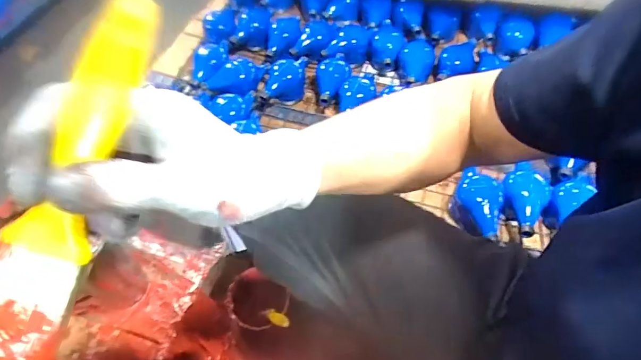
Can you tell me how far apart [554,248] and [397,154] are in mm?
124

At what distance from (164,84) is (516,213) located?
2.607ft

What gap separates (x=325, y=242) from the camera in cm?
43.8

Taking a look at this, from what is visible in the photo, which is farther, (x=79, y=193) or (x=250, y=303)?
(x=250, y=303)

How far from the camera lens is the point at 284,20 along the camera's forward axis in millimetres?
1015

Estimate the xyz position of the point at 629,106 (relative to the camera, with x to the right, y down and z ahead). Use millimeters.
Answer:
(174, -41, 234)

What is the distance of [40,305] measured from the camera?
0.568 ft

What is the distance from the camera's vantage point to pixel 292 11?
1102 mm

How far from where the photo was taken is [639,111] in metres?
0.23

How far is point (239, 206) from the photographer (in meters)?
0.22

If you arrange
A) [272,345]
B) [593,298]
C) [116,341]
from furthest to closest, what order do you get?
[272,345], [116,341], [593,298]

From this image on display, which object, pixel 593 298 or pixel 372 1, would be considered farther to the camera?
pixel 372 1

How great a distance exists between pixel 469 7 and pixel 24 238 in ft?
3.35

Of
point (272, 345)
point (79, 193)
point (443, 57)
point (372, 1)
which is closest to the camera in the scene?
point (79, 193)

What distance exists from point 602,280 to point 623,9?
6.31 inches

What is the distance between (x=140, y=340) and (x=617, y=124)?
562 millimetres

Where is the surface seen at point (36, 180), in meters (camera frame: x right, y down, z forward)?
(-0.110, 0.000, 0.162)

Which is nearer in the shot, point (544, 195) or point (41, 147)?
point (41, 147)

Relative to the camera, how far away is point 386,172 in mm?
318

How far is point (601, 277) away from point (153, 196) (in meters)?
0.24

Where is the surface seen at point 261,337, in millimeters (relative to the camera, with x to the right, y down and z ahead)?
(-97, 260, 683)

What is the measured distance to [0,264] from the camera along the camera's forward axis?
167 mm

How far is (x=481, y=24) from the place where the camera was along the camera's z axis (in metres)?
1.05
